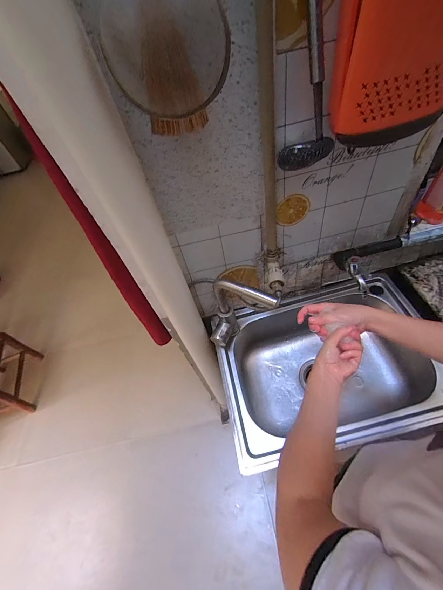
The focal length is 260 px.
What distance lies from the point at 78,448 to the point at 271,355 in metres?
1.068

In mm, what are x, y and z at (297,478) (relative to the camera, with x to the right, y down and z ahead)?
(95, 226, 337)

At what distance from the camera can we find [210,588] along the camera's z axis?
3.182 ft

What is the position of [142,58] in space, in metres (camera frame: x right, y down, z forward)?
(-0.088, -0.269, 0.279)

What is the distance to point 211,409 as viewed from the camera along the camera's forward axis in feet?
4.414

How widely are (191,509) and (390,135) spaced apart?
1357 millimetres

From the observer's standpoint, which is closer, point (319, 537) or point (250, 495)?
point (319, 537)

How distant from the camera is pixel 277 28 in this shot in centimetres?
31.5

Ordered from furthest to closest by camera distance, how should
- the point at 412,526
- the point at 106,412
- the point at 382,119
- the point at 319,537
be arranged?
the point at 106,412 > the point at 382,119 > the point at 319,537 > the point at 412,526

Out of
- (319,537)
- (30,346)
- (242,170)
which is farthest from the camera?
(30,346)

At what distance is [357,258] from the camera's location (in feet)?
1.843

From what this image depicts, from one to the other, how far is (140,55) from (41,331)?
1.641 metres

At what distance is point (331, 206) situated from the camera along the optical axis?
54.1 centimetres

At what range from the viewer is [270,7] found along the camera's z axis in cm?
28.4

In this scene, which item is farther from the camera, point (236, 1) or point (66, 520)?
point (66, 520)

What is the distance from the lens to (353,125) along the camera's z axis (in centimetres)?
34.6

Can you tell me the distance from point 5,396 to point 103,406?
426 millimetres

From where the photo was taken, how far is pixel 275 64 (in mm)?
330

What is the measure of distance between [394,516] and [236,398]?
0.467 meters

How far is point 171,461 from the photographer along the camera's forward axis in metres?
1.214

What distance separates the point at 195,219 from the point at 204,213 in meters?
0.021

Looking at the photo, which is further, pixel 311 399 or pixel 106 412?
pixel 106 412

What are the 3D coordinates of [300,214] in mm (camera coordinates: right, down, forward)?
(172, -176, 546)
